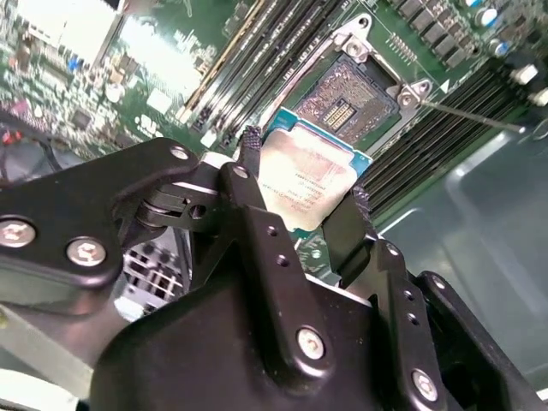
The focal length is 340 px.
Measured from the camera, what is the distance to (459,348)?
94mm

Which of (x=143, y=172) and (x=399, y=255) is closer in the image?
(x=143, y=172)

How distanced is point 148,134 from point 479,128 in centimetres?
22.2

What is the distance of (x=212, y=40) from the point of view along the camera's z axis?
0.198 meters

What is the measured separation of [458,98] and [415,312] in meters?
0.173

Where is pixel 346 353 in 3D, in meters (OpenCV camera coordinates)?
(0.016, 0.032, 0.073)

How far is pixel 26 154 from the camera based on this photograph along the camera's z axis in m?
0.243

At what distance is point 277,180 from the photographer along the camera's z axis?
143 mm

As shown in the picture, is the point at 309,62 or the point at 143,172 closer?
the point at 143,172

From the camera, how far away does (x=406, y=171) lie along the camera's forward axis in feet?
0.791

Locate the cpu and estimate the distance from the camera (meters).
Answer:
(316, 175), 0.142 meters

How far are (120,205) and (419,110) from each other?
20.0 centimetres

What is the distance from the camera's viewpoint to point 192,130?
8.32 inches

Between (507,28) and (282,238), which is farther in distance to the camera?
(507,28)

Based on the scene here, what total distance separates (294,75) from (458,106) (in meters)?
0.105

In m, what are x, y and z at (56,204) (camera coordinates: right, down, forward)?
(-0.043, 0.000, 0.066)

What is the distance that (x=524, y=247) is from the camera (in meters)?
0.174

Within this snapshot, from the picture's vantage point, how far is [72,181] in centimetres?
7.4
